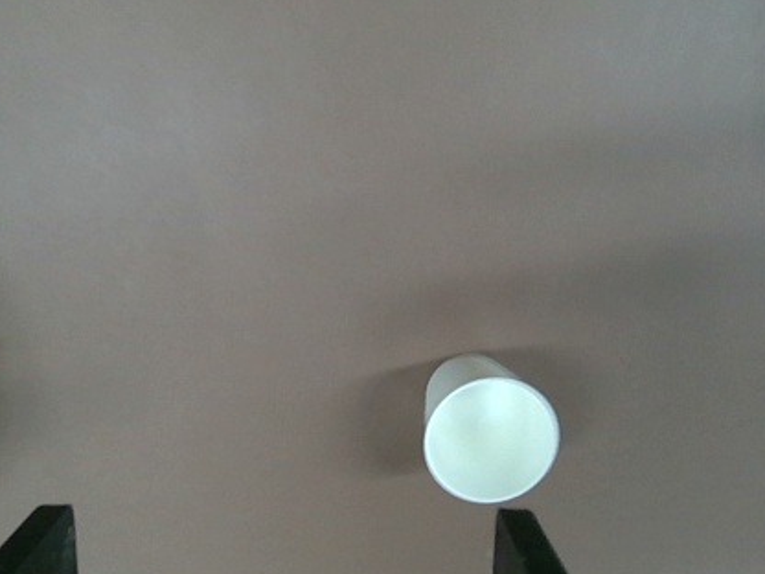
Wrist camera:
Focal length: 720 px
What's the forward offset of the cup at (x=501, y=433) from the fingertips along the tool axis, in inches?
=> 10.3 inches
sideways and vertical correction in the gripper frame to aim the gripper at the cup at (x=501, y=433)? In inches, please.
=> Right by 4.5 inches, down by 2.2 inches
